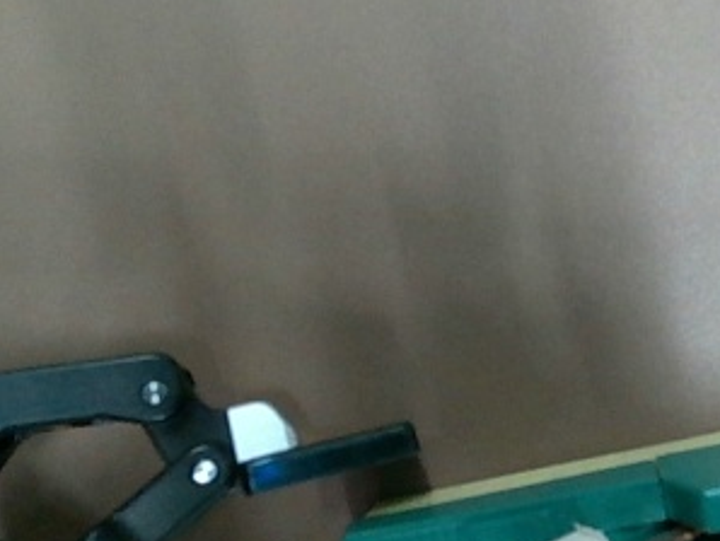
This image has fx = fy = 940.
Which is more close to camera, the spot at pixel [163, 307] or the spot at pixel [194, 455]? Answer: the spot at pixel [194, 455]
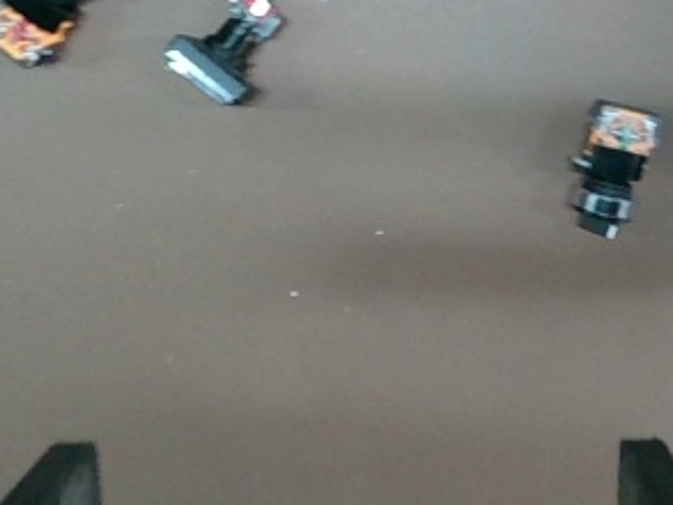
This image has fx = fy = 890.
Which is more close to camera, the spot at pixel [95, 439] or the spot at pixel [632, 86]? Answer: the spot at pixel [632, 86]
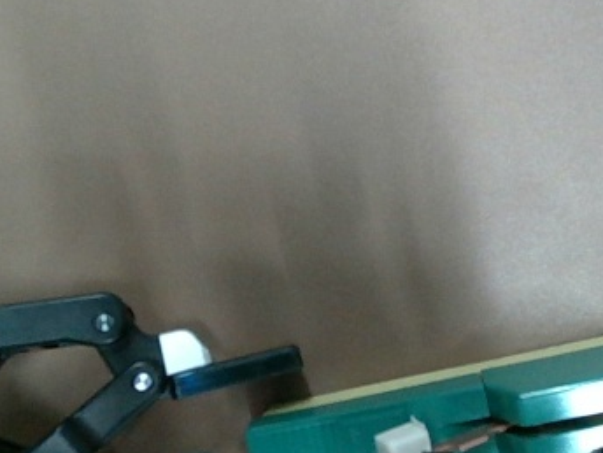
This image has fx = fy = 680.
Which is more close to camera, the spot at pixel [128, 169] or the spot at pixel [435, 431]? Answer: the spot at pixel [435, 431]
